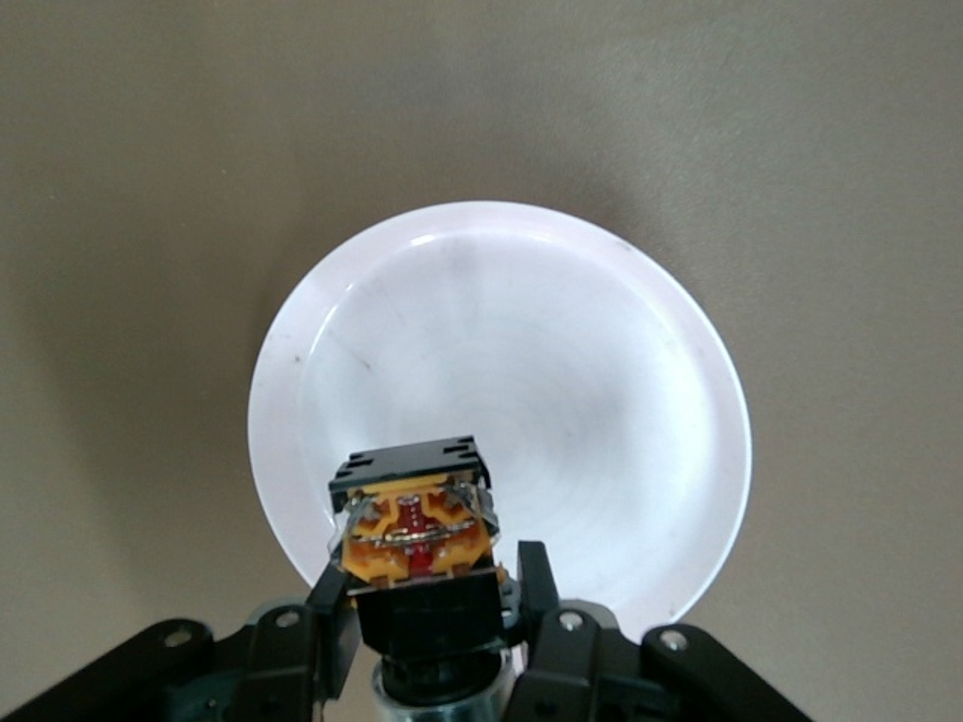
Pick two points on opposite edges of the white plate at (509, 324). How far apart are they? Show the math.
Actual span ≈ 18.0 cm
Edge pixels: (257, 366), (749, 451)
Span in pixels = √((749 - 257)² + (451 - 366)²) = 499 px
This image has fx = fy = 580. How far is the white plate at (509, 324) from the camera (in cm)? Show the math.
Distance = focal length × actual span / span in pixels = 580 × 18.0 / 499 = 20.9 cm
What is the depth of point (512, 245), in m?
0.203
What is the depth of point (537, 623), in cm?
11.9
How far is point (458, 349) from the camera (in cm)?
22.0
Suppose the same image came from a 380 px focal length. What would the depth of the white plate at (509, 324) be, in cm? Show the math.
Distance = focal length × actual span / span in pixels = 380 × 18.0 / 499 = 13.7 cm
